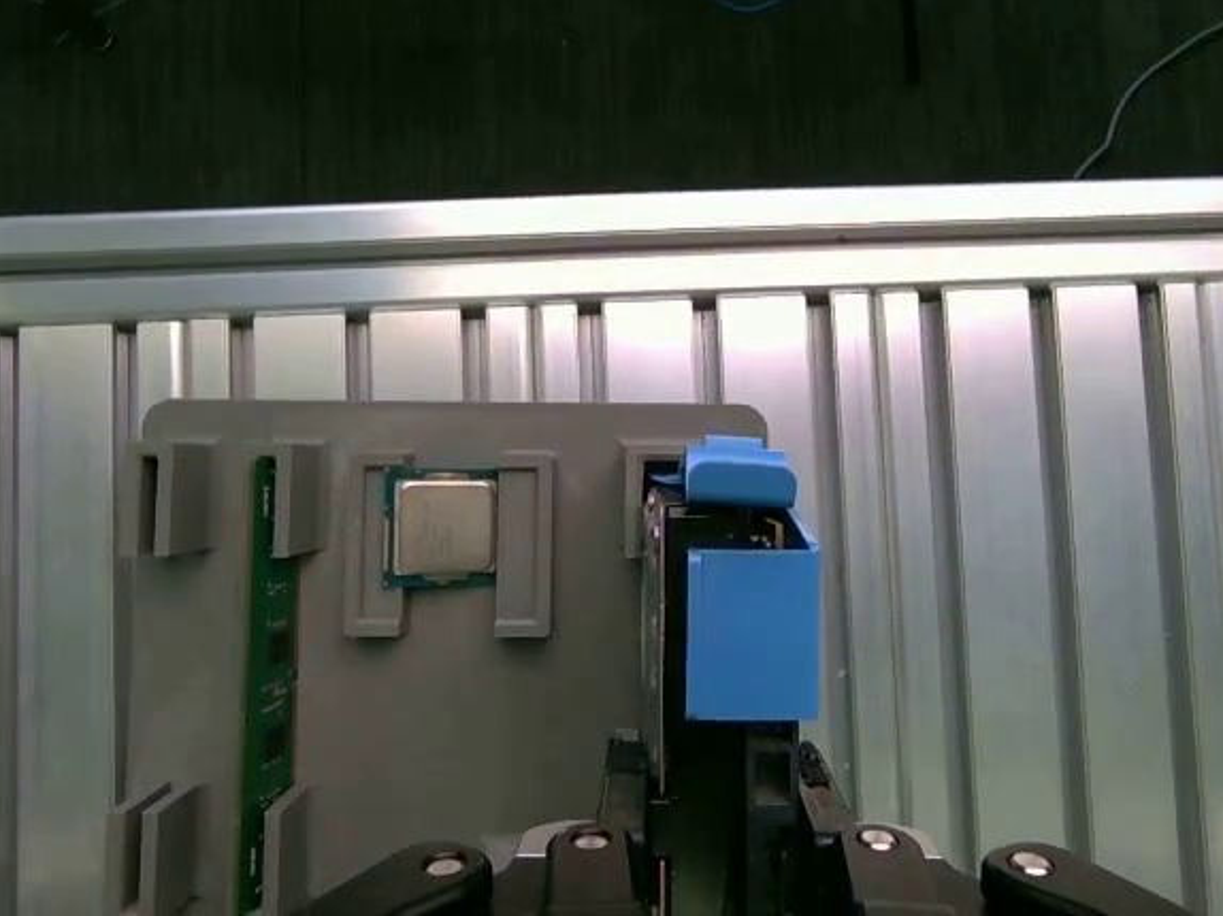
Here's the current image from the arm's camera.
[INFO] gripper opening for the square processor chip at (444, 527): 1.3 inches
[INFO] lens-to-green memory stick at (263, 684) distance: 9.9 inches
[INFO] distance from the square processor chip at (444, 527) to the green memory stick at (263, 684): 2.8 inches
